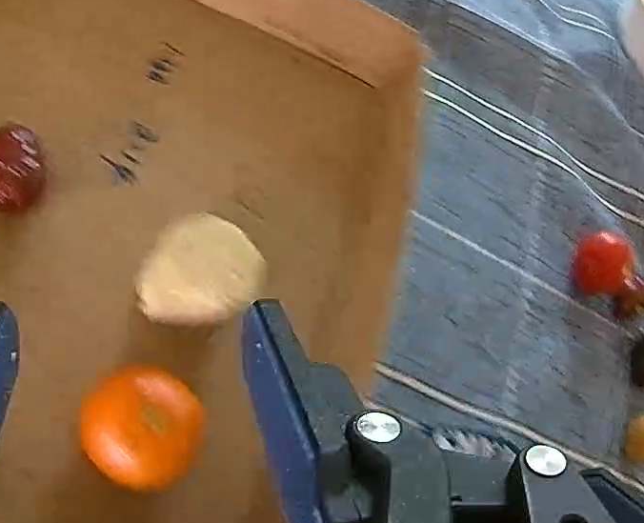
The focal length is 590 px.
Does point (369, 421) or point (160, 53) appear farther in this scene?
point (160, 53)

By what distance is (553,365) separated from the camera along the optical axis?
253 millimetres

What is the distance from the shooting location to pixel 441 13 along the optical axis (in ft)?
1.01

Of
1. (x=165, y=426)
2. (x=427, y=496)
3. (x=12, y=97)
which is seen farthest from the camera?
(x=12, y=97)

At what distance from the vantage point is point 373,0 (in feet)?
0.96

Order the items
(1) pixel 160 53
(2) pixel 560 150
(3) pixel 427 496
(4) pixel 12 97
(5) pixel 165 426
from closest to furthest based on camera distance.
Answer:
1. (3) pixel 427 496
2. (5) pixel 165 426
3. (4) pixel 12 97
4. (1) pixel 160 53
5. (2) pixel 560 150

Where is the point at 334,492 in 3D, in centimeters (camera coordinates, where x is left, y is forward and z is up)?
(-0.4, 7.9, -3.2)

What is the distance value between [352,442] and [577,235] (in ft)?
0.80

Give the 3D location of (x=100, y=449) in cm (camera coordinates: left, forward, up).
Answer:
(5.6, 14.5, -5.2)

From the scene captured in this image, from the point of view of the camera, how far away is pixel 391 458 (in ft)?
0.26

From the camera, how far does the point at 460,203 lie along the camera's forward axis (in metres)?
0.26

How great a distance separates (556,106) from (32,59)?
0.918 ft

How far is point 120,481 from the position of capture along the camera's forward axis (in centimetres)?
15.0

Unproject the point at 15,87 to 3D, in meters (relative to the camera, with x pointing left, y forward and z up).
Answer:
(0.114, 0.193, 0.065)

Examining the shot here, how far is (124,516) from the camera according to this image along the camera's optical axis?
6.32 inches

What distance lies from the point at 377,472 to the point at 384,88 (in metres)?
0.21

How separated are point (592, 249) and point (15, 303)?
24.7 centimetres

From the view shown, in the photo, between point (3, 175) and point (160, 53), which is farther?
point (160, 53)

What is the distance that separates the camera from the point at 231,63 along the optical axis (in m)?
0.24

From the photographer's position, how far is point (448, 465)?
0.284 ft

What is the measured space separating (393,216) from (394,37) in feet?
0.29

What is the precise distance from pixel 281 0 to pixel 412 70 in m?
0.07

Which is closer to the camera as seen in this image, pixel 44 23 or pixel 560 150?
pixel 44 23
